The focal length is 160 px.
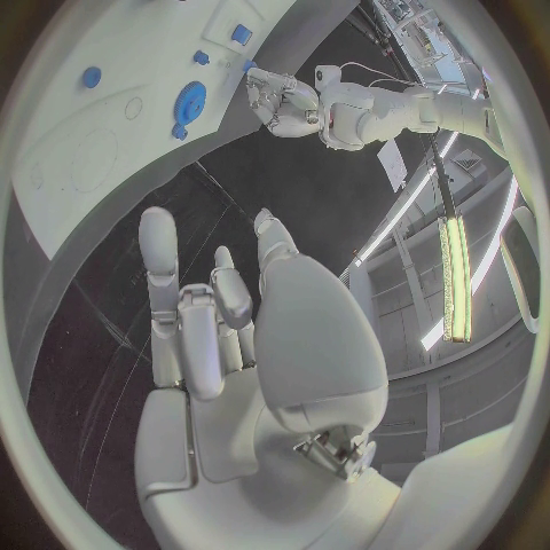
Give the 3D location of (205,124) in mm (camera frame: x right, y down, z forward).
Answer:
(-135, -252, 250)

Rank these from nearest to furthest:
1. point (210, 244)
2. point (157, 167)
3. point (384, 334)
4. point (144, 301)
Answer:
point (157, 167), point (144, 301), point (210, 244), point (384, 334)

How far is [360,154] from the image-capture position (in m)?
0.828

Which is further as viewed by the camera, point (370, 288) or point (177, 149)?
point (370, 288)

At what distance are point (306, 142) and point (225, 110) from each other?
73.7 centimetres

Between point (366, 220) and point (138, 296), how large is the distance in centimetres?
146.2

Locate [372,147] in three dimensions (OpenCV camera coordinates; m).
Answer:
(0.727, -0.716, 0.803)

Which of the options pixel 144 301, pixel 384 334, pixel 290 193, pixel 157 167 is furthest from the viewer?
pixel 384 334

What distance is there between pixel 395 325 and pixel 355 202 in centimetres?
227.0

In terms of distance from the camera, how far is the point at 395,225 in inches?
88.48

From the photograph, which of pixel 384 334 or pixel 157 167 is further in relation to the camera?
pixel 384 334

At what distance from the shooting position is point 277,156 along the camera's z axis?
2.821 ft

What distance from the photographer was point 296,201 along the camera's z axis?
38.61 inches

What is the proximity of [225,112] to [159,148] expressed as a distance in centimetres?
19.3

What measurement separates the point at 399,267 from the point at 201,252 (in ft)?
10.329

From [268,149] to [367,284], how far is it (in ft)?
7.975

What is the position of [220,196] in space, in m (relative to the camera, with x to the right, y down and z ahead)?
(-0.298, -0.377, 0.865)

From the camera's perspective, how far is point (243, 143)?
2.687 ft

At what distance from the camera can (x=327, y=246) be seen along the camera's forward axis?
1114mm

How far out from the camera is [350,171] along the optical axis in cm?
88.6

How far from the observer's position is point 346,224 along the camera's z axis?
3.408 feet

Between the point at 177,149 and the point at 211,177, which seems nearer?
the point at 177,149

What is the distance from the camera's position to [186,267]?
2.280 ft
